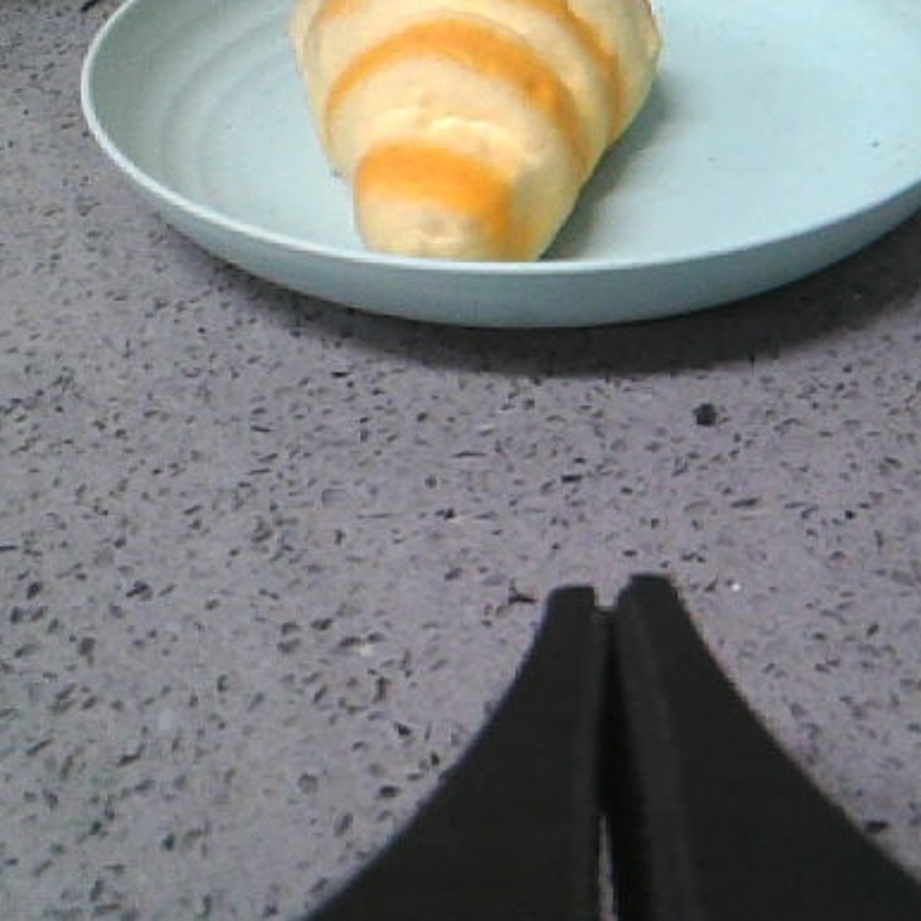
In the photo, the golden-yellow ridged bread near x=476, y=70 is found to the left of the gripper.
The distance from the camera to the golden-yellow ridged bread near x=476, y=70 is 22.1 centimeters.
The gap between the jaw tips and the pale blue plate near x=829, y=91 is about 20.6 centimeters.
The TCP, moving up or down in the tool frame to center on the golden-yellow ridged bread near x=476, y=70, needs to go 4.3 centimeters up.
